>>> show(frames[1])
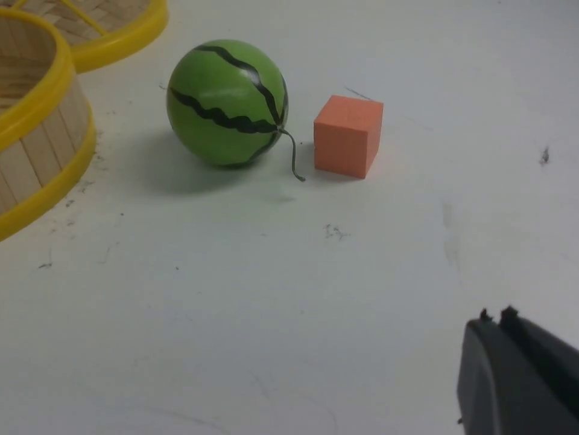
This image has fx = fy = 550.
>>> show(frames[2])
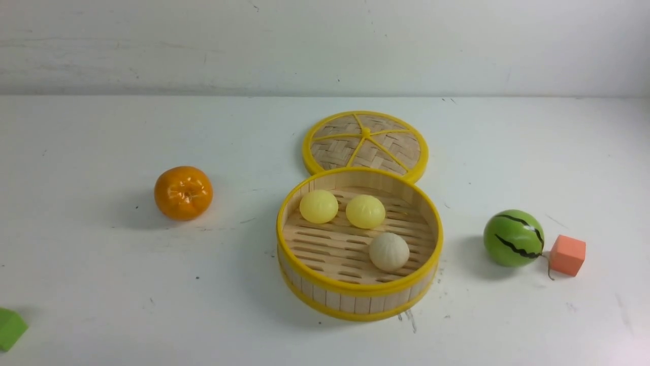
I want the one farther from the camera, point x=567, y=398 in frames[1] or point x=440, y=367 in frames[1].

Point x=440, y=367 in frames[1] is the more distant one.

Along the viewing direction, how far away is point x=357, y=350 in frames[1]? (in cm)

Roughly 27.1 cm from the viewpoint.

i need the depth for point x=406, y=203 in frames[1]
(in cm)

34.6 cm from the camera.

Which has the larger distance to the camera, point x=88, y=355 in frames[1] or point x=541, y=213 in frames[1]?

It would be point x=541, y=213 in frames[1].

